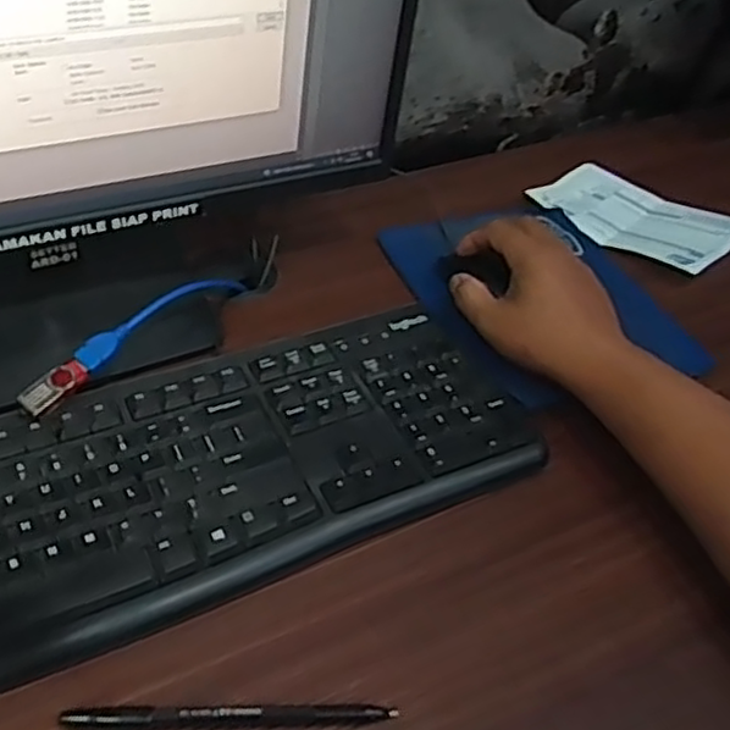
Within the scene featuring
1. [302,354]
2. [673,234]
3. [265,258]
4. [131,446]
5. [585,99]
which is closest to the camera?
[131,446]

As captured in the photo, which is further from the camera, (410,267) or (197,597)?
(410,267)

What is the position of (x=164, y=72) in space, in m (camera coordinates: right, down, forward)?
(-0.121, -0.178, 0.460)

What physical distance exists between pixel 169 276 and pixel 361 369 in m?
0.17

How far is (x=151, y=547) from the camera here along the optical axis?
0.42 m

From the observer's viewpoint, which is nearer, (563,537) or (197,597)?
(197,597)

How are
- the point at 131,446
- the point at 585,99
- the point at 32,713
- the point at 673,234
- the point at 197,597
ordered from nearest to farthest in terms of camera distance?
the point at 32,713, the point at 197,597, the point at 131,446, the point at 673,234, the point at 585,99

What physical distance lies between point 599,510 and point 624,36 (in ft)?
1.81

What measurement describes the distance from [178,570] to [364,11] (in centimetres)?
36.0

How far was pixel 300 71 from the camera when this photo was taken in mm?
511

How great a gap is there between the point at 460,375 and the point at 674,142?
591 millimetres

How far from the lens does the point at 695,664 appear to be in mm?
447

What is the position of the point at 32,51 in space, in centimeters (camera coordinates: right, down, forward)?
(-18.4, -17.3, 41.0)

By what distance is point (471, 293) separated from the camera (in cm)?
57.4

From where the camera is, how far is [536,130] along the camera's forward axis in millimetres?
881

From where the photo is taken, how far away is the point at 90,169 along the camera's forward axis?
0.47m

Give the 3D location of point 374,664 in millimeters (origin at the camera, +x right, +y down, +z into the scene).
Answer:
(2, 143, 414)

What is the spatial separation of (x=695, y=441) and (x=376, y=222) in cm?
30.7

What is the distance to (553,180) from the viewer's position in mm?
775

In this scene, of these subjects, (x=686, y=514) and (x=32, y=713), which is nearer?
(x=32, y=713)

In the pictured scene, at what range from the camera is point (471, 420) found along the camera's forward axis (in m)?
0.51

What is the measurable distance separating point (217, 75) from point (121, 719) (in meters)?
0.36

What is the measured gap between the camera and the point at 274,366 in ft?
1.71
